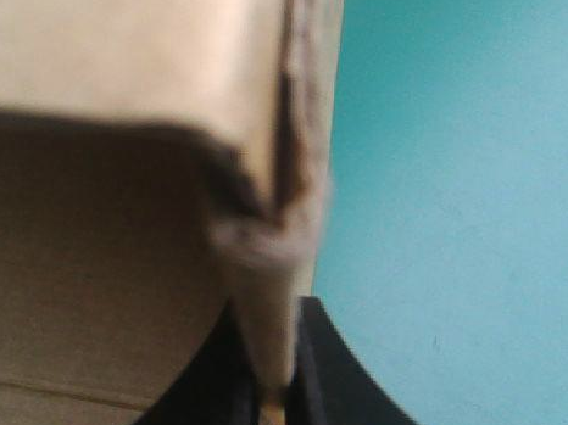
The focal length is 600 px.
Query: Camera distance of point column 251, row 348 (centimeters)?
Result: Roughly 9.6cm.
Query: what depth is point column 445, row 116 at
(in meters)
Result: I'd estimate 0.244m.
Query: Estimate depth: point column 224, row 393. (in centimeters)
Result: I'd say 8.4cm.
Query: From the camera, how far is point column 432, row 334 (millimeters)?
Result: Close to 213mm.
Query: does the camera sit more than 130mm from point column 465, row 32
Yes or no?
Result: Yes.
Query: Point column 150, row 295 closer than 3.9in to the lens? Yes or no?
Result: No.
